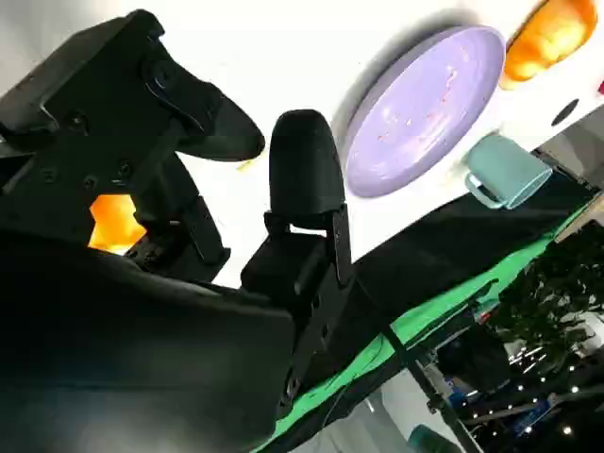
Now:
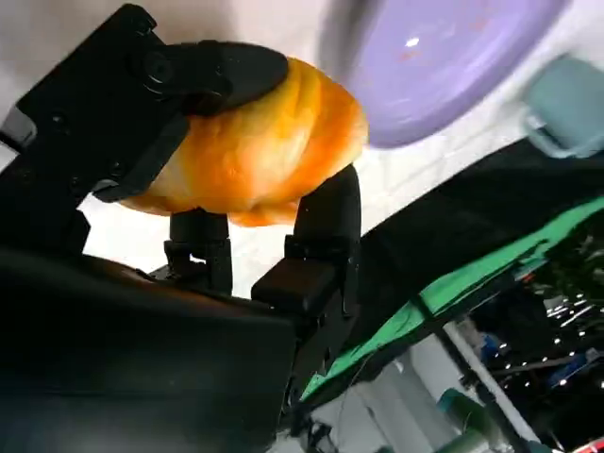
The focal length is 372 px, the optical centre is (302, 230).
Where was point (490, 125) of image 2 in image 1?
[442, 183]
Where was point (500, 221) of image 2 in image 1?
[457, 262]
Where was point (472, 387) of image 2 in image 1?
[438, 409]
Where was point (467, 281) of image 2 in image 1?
[431, 317]
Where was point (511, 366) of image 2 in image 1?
[478, 416]
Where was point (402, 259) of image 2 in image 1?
[374, 295]
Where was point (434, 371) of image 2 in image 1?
[404, 410]
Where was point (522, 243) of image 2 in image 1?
[477, 282]
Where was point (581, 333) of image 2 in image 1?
[542, 379]
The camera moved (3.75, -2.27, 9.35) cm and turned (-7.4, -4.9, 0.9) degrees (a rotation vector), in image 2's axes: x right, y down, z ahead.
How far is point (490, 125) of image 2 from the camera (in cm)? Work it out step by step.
Same point in image 1: (442, 183)
Lens distortion: small
With the camera's turn undone = (442, 183) rotated by (7.4, 4.9, -0.9) degrees = (483, 128)
Parallax in x = 483 - 490 = -7 px, too small to triangulate
Estimated depth: about 44.3 cm
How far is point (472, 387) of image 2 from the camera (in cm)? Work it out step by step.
Same point in image 1: (438, 409)
Lens distortion: small
With the camera's turn undone = (438, 409) rotated by (7.4, 4.9, -0.9) degrees = (470, 356)
Parallax in y = 356 - 387 = -31 px
Pixels from centre = 356 - 230 = 126 px
Depth = (focal length * move down - pixels from centre * move ahead) / parallax = (372 * (-2.27) - 126 * 9.35) / (-31) = (-844.44 - 1178.1) / (-31) = -2022.54 / (-31) = 65.2 cm
